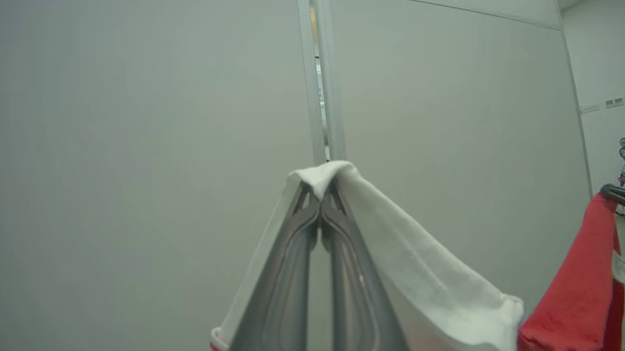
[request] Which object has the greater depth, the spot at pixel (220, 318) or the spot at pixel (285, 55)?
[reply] Comparing the spot at pixel (285, 55) and the spot at pixel (220, 318), the more distant object is the spot at pixel (285, 55).
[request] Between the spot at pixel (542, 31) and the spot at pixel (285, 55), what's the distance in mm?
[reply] The Euclidean distance from the spot at pixel (542, 31) to the spot at pixel (285, 55) measures 999 mm.
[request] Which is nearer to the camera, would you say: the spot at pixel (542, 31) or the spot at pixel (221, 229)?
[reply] Out of the spot at pixel (542, 31) and the spot at pixel (221, 229), closest to the camera is the spot at pixel (221, 229).
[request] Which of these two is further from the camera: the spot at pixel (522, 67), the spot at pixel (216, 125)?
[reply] Between the spot at pixel (522, 67) and the spot at pixel (216, 125), the one lying at greater depth is the spot at pixel (522, 67).
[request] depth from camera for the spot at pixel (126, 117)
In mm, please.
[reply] The spot at pixel (126, 117) lies at roughly 420 mm from the camera.
